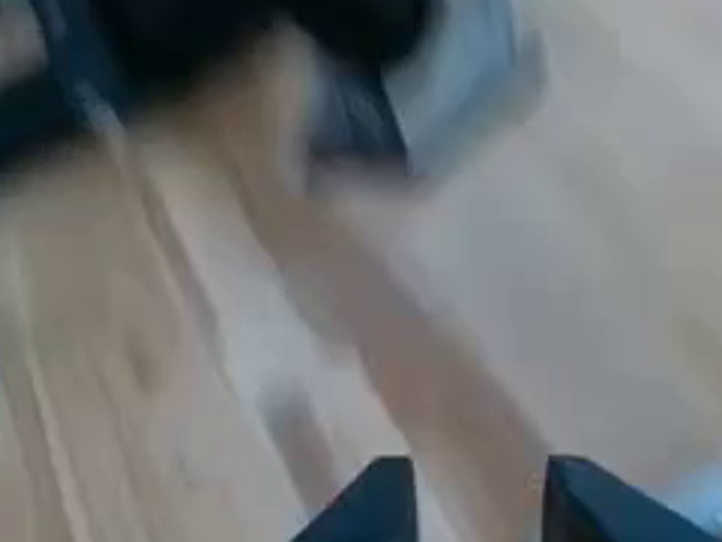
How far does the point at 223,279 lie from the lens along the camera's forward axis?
17.20 inches

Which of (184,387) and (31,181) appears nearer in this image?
(184,387)

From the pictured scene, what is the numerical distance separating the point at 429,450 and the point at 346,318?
0.07 meters

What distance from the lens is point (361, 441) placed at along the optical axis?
362 mm

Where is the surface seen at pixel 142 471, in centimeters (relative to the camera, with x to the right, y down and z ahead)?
(-8.7, 8.1, 38.8)

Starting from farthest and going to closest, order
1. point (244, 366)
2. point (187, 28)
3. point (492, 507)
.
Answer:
1. point (187, 28)
2. point (244, 366)
3. point (492, 507)

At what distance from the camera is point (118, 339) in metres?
0.44

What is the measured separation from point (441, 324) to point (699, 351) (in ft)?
0.32

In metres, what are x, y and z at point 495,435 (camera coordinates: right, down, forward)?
(0.049, 0.059, 0.344)

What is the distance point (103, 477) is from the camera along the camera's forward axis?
1.288ft

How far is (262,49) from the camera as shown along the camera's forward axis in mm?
532

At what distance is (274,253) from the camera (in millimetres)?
437

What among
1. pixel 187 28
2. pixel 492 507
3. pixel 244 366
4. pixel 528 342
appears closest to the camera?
pixel 492 507

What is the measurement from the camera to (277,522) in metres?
0.35

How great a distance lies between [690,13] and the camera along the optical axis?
0.44m

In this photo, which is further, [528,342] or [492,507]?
[528,342]

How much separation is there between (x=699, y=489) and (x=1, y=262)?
1.171 ft

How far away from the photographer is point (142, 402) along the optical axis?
0.41 meters

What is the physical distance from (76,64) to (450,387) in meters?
0.30

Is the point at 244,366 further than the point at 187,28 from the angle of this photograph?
No

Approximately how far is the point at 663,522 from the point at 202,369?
0.34 m

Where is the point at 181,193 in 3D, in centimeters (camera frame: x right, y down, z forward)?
(-8.8, -3.8, 48.4)
